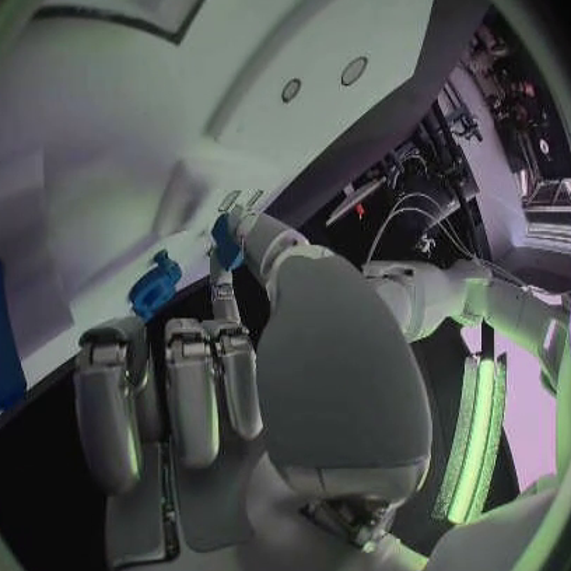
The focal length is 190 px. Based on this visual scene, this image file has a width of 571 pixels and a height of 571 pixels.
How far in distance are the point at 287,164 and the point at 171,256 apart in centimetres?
13.5

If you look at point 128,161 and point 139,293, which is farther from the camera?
point 139,293

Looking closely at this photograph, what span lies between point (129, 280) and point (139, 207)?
7.9cm

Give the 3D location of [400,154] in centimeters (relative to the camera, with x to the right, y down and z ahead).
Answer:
(69.8, -62.5, 92.7)

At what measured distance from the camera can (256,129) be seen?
0.097 metres

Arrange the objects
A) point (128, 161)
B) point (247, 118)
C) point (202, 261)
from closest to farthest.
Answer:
1. point (128, 161)
2. point (247, 118)
3. point (202, 261)

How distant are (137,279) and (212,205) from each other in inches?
3.61

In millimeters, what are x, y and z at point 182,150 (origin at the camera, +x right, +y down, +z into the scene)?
(-50, -56, 78)

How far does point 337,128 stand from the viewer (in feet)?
0.536

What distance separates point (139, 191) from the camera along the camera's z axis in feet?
0.244

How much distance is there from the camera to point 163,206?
0.319 ft

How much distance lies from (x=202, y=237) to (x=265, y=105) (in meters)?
0.133

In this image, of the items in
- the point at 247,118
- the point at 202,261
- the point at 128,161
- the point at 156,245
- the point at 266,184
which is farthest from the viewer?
the point at 202,261

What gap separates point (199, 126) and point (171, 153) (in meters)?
0.017

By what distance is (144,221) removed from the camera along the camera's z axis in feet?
0.314

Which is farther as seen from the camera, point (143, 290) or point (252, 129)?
point (143, 290)

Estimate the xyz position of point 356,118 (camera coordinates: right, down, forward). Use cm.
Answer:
(7.7, -14.1, 16.5)

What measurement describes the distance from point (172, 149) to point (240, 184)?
0.235ft

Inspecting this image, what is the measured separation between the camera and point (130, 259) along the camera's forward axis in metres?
0.111

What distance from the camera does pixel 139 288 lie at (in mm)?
145

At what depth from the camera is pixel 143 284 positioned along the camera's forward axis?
14.6cm

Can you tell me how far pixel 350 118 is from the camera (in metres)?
0.158

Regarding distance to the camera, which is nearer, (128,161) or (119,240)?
(128,161)
